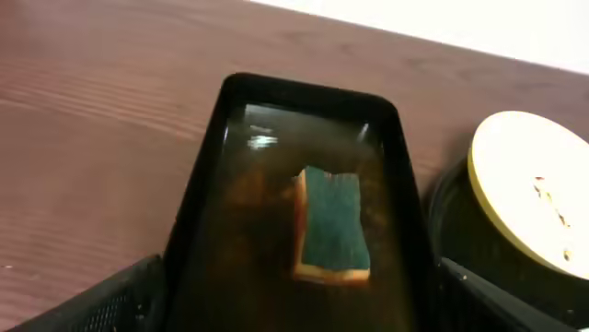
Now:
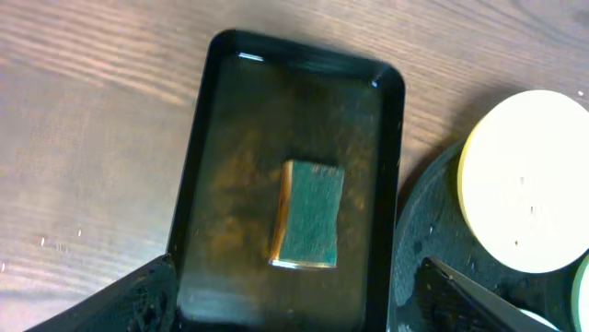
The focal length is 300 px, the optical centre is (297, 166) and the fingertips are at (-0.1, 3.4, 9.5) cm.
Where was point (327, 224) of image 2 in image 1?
[350, 226]
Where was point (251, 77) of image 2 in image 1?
[260, 118]
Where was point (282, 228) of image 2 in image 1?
[302, 234]
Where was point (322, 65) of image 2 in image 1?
[322, 107]
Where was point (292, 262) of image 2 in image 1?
[317, 265]
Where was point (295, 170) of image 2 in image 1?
[309, 173]
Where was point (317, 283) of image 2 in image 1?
[351, 309]
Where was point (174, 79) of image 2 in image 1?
[187, 122]
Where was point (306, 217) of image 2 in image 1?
[327, 220]
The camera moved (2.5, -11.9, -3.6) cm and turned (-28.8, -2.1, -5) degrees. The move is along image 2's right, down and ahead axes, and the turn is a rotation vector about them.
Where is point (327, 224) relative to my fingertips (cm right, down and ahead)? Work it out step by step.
In image 1: (350, 226)
Lens distortion: small
Corrected for the turn = (350, 226) rotated by (28.8, 2.1, 5) degrees = (364, 77)
Disparity in y = 77 − 224 = -147 px
Pixels from centre = 77 − 166 = -89 px
Depth = (focal length × move down − pixels from centre × move ahead) / disparity = (300 × (-11.9) − (-89) × (-3.6)) / (-147) = (-3570 − 320.4) / (-147) = -3890.4 / (-147) = 26.5 cm
Right of the camera = (x − centre x) × depth / focal length = (327 − 297) × 26.5 / 300 = 2.6 cm
Down from the camera = (y − centre y) × depth / focal length = (224 − 166) × 26.5 / 300 = 5.1 cm
Offset = (right, down, depth) − fingertips = (2.6, 5.1, 26.5) − (-0.1, 3.4, 9.5) = (2.7, 1.7, 17.0) cm
Between the fingers? no
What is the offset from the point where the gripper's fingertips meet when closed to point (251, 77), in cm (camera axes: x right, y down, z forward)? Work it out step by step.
In image 1: (260, 118)
Lens distortion: small
Corrected for the turn = (260, 118) rotated by (28.8, 2.1, 5) degrees = (277, -70)
Disparity in y = -70 − 77 = -147 px
Pixels from centre = -70 − 166 = -236 px
Depth = (focal length × move down − pixels from centre × move ahead) / disparity = (300 × (-11.9) − (-236) × (-3.6)) / (-147) = (-3570 − 849.6) / (-147) = -4419.6 / (-147) = 30.1 cm
Right of the camera = (x − centre x) × depth / focal length = (251 − 297) × 30.1 / 300 = -4.6 cm
Down from the camera = (y − centre y) × depth / focal length = (77 − 166) × 30.1 / 300 = -8.9 cm
Offset = (right, down, depth) − fingertips = (-4.6, -8.9, 30.1) − (-0.1, 3.4, 9.5) = (-4.5, -12.3, 20.6) cm
Between the fingers? no
